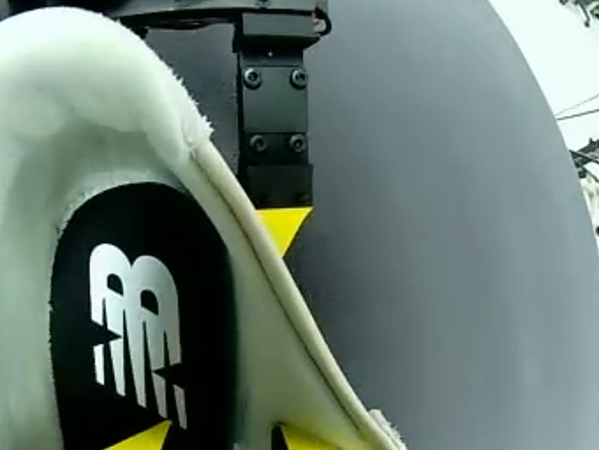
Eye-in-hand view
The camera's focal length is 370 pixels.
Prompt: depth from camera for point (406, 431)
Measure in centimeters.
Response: 15.9

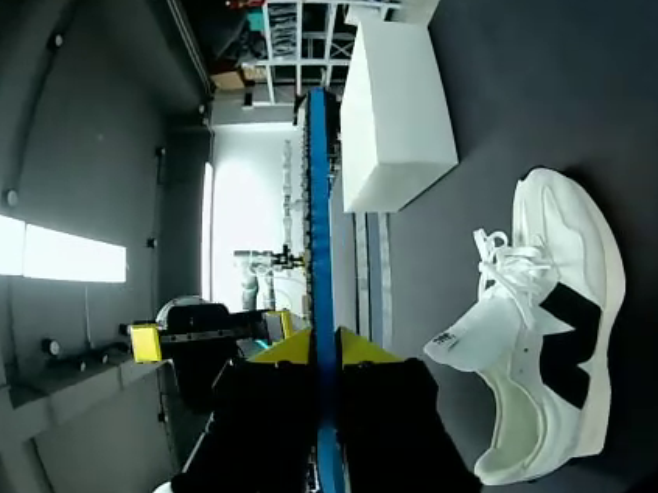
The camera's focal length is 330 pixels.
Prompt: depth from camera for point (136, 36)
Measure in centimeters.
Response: 285.0

